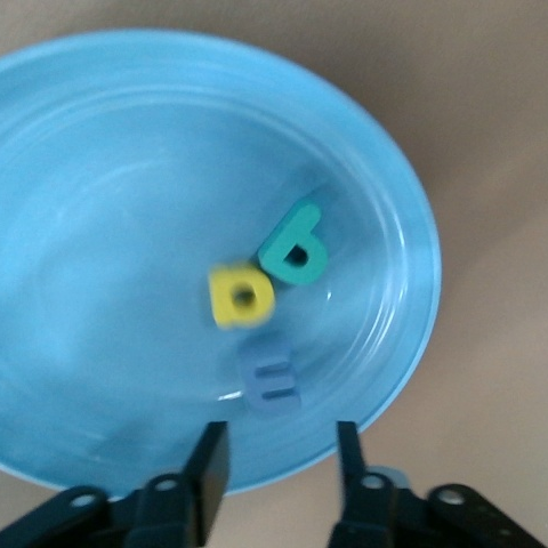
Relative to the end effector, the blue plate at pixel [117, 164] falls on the left.
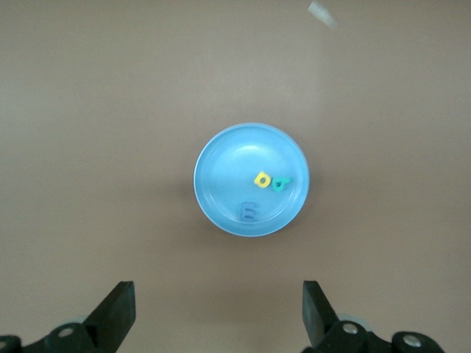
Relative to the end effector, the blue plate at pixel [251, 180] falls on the right.
